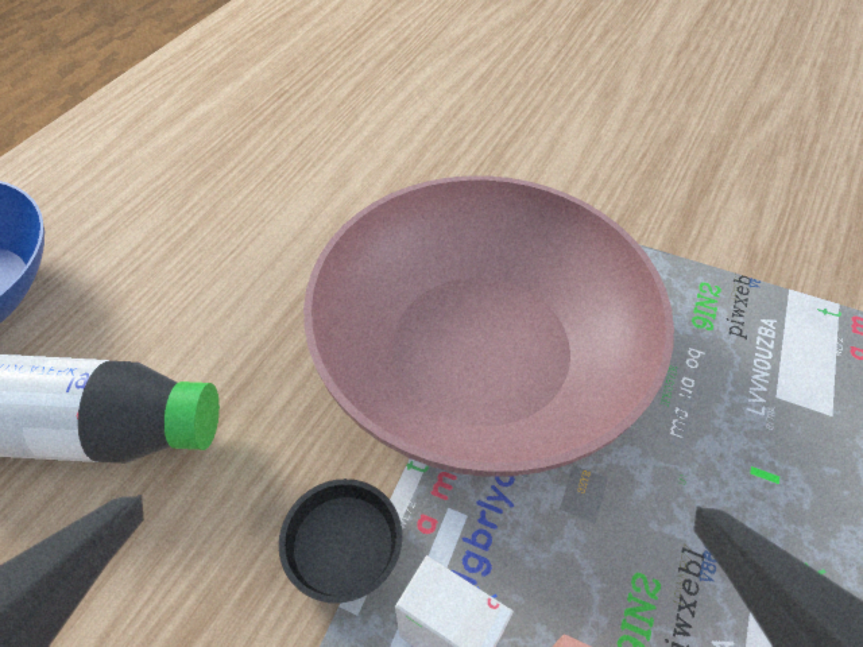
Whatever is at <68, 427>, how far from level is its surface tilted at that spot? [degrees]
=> 47
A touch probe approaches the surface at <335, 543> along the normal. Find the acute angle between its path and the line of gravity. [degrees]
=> 0
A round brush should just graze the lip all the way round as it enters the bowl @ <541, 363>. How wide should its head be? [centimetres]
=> 16.3
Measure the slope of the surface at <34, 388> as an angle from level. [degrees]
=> 7
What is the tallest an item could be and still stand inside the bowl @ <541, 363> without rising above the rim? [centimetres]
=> 3.9
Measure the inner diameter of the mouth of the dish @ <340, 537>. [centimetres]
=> 4.6
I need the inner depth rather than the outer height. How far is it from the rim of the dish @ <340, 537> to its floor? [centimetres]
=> 0.9
